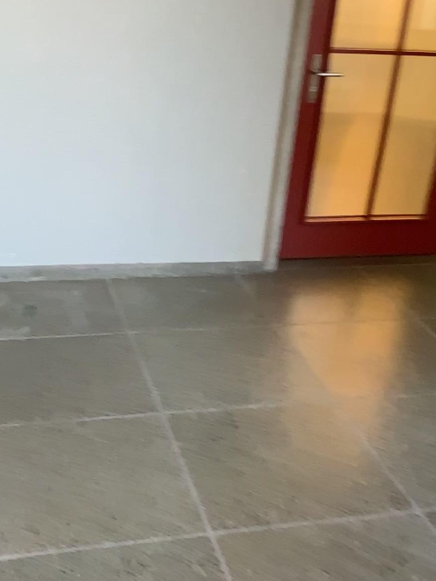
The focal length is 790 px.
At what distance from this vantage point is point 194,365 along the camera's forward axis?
3255 mm

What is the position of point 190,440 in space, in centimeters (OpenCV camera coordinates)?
(-9, 53, 275)

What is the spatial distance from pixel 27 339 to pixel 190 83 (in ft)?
4.68

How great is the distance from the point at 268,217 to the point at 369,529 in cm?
207

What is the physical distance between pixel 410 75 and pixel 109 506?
2.87 m

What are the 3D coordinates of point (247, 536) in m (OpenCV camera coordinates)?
(0.09, 0.73, 2.31)

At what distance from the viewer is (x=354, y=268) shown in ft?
14.5

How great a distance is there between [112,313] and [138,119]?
92 centimetres

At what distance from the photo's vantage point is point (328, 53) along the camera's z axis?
13.3 ft

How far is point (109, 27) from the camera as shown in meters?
3.58

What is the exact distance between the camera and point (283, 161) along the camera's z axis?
4.05m

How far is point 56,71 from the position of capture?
359 cm

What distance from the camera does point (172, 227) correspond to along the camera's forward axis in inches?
159

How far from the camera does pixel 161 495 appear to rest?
8.03 ft

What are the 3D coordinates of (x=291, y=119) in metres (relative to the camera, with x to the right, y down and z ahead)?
(0.36, -0.84, 3.99)

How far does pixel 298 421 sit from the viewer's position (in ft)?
9.61

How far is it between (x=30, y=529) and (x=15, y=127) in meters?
2.04
